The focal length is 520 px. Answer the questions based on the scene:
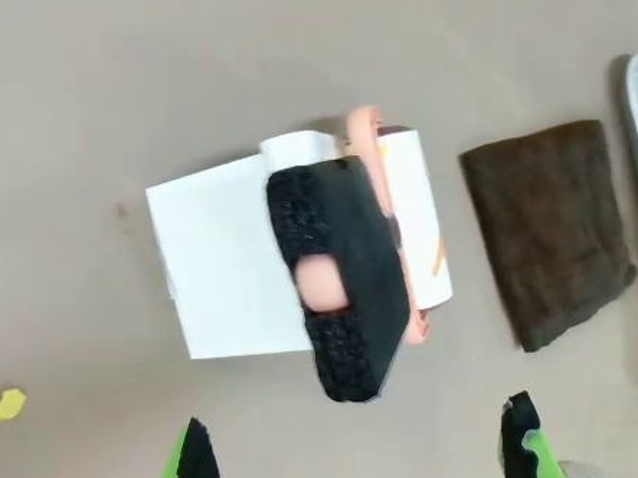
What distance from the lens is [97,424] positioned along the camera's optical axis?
27.5 centimetres

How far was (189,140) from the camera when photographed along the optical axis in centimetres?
29.8

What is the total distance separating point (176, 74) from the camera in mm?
295

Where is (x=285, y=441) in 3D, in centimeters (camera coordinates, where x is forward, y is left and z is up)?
(32.1, 2.1, -13.1)

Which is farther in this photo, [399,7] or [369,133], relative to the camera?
[399,7]

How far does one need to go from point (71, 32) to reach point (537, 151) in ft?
1.146

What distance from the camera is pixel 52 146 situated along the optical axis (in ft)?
0.875

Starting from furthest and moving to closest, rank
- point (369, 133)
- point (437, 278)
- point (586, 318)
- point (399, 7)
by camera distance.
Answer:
point (586, 318) > point (399, 7) > point (437, 278) > point (369, 133)

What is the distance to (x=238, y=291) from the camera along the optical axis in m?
0.269

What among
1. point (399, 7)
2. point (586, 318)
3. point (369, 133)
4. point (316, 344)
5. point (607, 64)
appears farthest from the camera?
point (607, 64)

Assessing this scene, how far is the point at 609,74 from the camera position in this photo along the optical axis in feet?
1.482

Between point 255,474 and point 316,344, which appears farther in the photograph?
point 255,474

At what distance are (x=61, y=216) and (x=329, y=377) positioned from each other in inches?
7.37

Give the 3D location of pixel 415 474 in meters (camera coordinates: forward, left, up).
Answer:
(0.359, -0.073, -0.176)

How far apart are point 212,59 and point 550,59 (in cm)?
29.8

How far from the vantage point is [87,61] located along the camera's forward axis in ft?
0.899

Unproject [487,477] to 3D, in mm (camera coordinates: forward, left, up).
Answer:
(388, -141, -197)

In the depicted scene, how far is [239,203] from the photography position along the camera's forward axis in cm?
25.8

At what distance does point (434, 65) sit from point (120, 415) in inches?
12.59

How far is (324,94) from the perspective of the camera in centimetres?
33.2

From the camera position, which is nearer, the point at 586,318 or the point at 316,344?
the point at 316,344

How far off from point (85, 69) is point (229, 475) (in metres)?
0.265

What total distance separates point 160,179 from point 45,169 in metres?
0.068
